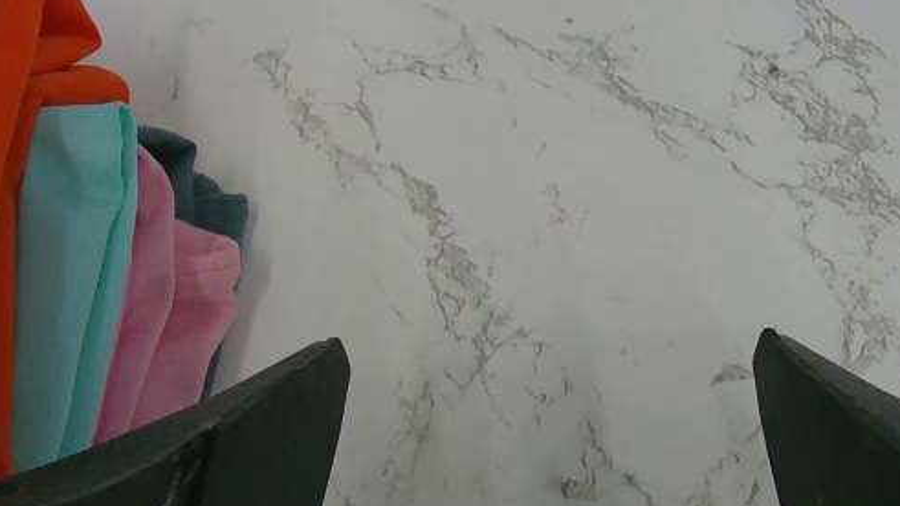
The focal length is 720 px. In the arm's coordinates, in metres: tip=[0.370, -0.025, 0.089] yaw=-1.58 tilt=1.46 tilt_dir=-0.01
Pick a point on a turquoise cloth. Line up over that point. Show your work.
Turquoise cloth: at (79, 191)
Going straight down, the gripper lands at: (549, 470)
Offset right in the picture ≈ -0.117 m
Offset up in the picture ≈ 0.046 m
Picture right, in the arm's axes = (cos(yaw), sin(yaw)) = (cos(-1.58), sin(-1.58)) = (-0.009, -1.000)
Picture up, in the arm's axes = (-sin(yaw), cos(yaw)) = (1.000, -0.009)
Move = offset right * picture right + offset up * picture up = -0.117 * (-0.009, -1.000) + 0.046 * (1.000, -0.009) = (0.047, 0.117) m
New position = tip + move = (0.370, -0.025) + (0.047, 0.117) = (0.417, 0.092) m
Length of the move = sqrt(0.047^2 + 0.117^2) = 0.126 m
Already lined up (within 0.02 m)? 0.126 >= 0.02, so no
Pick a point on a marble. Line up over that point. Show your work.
Marble: at (572, 107)
Going straight down, the gripper lands at: (549, 470)
Offset right in the picture ≈ 0.009 m
Offset up in the picture ≈ 0.143 m
Picture right, in the arm's axes = (cos(yaw), sin(yaw)) = (cos(-1.58), sin(-1.58)) = (-0.009, -1.000)
Picture up, in the arm's axes = (-sin(yaw), cos(yaw)) = (1.000, -0.009)
Move = offset right * picture right + offset up * picture up = 0.009 * (-0.009, -1.000) + 0.143 * (1.000, -0.009) = (0.143, -0.010) m
New position = tip + move = (0.370, -0.025) + (0.143, -0.010) = (0.513, -0.035) m
Length of the move = sqrt(0.143^2 + (-0.010)^2) = 0.143 m
Already lined up (within 0.02 m)? 0.143 >= 0.02, so no
